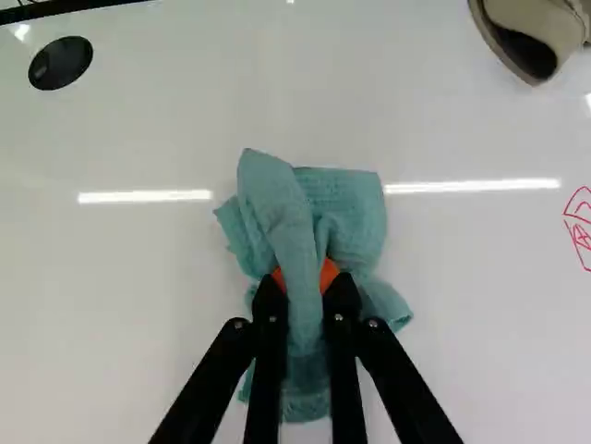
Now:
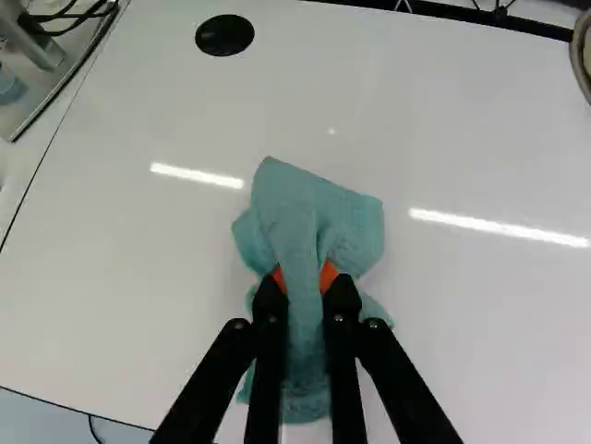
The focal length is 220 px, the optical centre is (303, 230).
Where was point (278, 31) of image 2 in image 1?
[120, 44]
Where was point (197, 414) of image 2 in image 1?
on the gripper
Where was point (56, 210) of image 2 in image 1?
out of view
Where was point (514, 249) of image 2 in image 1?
[417, 253]
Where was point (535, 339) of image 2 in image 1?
[452, 358]
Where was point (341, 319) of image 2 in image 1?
on the gripper
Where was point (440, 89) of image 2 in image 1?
[314, 75]
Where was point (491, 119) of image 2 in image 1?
[378, 100]
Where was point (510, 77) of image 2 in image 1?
[397, 43]
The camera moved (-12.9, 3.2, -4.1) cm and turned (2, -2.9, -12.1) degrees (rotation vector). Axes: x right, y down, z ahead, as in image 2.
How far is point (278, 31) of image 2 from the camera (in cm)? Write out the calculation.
Match in image 1: (120, 44)
Lens distortion: too large to triangulate
Depth: about 33.3 cm
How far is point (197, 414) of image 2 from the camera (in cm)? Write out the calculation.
Match in image 1: it moves with the camera, so can't triangulate
Depth: about 8.3 cm
